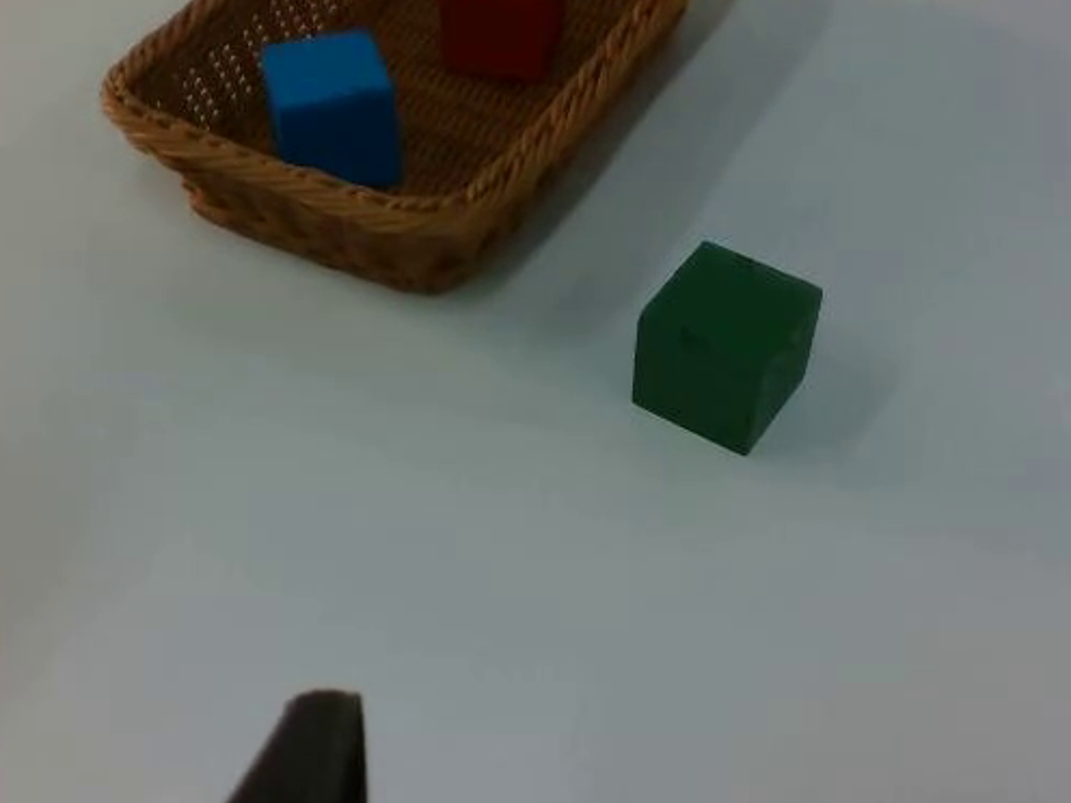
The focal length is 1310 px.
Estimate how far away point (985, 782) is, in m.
0.404
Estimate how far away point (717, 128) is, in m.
0.622
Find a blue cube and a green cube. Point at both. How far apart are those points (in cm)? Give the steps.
Blue cube: pixel (331, 98), depth ≈ 55.0 cm
Green cube: pixel (726, 335), depth ≈ 46.7 cm
Difference in the image plane ≈ 17.9 cm
Depth difference = 55.0 - 46.7 = 8.3 cm
Straight-line distance = sqrt(difference in the image plane^2 + depth difference^2) = sqrt(17.9^2 + 8.3^2) = 19.7 cm
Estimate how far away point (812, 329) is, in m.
0.493
